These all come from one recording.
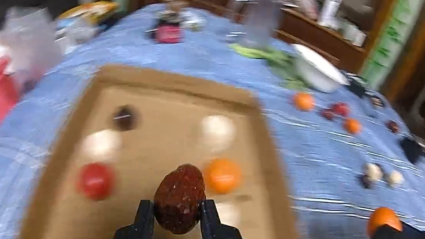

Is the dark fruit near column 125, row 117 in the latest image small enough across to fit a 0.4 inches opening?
no
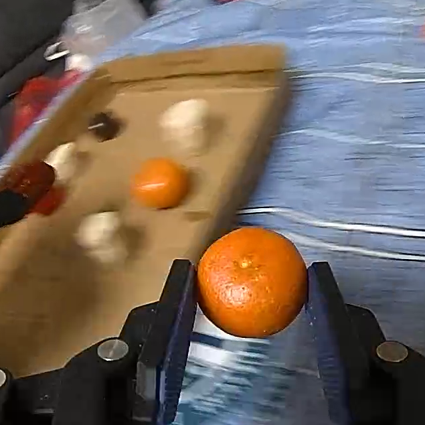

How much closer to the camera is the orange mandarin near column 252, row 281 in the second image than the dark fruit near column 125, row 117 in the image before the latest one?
5.4 inches
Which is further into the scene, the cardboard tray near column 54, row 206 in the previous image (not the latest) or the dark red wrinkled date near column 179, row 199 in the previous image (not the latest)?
the cardboard tray
